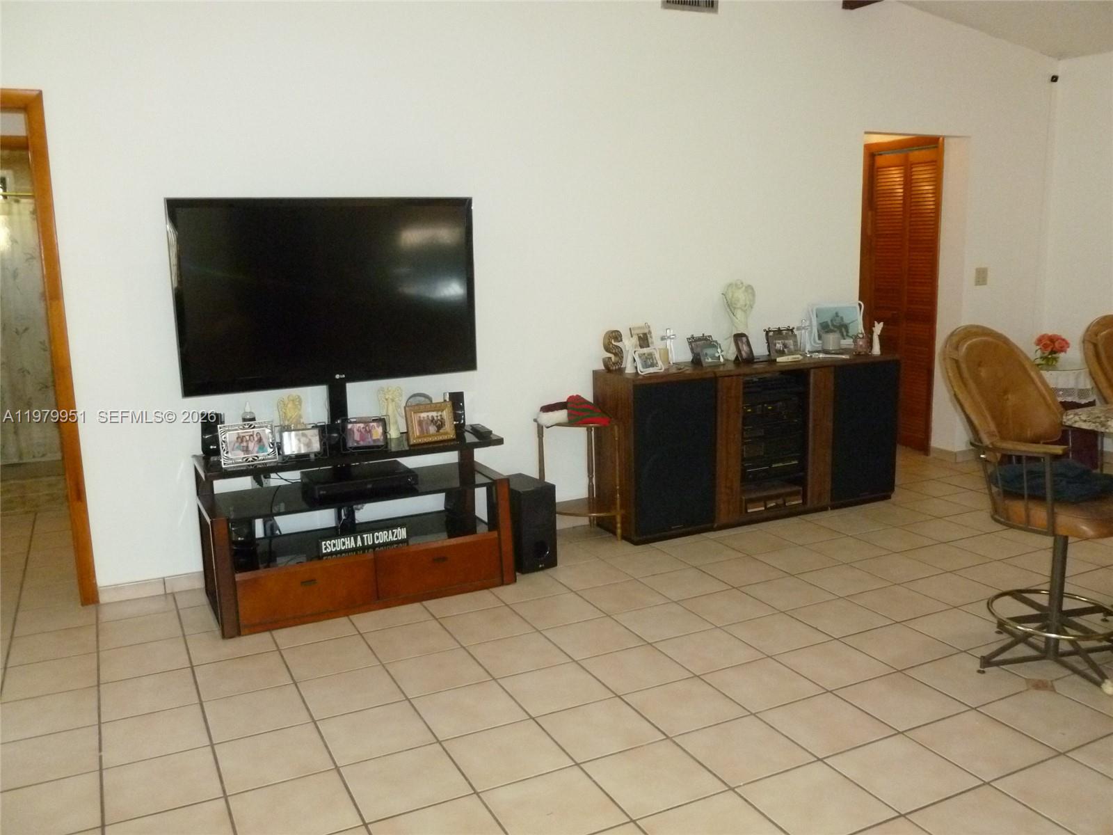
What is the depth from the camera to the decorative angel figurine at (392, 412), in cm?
406.4
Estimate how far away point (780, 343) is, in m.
5.166
